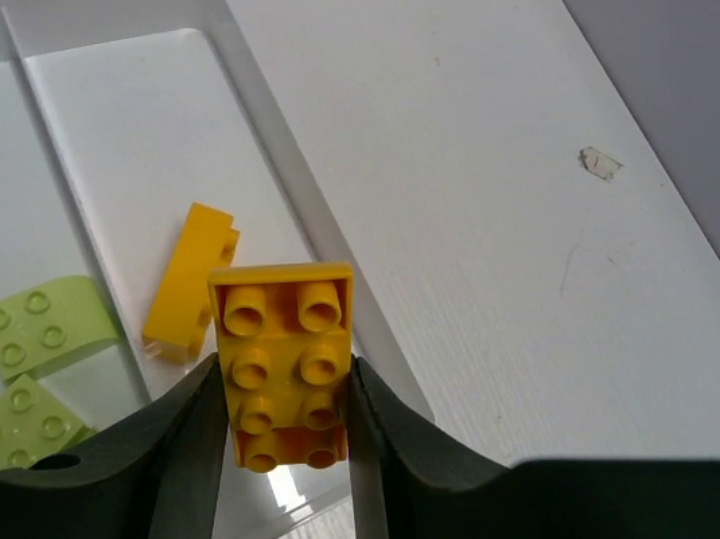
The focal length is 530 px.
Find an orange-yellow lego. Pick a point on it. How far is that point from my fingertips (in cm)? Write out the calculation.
Where the fingertips would meet: pixel (288, 369), depth ~ 14.9 cm
Orange-yellow lego: pixel (281, 368), depth ~ 12.8 cm
Forward = object depth - fingertip depth = 12.8 - 14.9 = -2.1 cm
Right of the fingertips ~ -0.1 cm
Down from the fingertips ~ -0.2 cm
Straight-line distance = sqrt(forward**2 + right**2 + down**2) = sqrt((-2.1)**2 + (-0.1)**2 + (-0.2)**2) = 2.1 cm
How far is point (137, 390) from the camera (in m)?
0.230
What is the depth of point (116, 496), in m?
0.062
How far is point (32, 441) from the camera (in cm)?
19.5
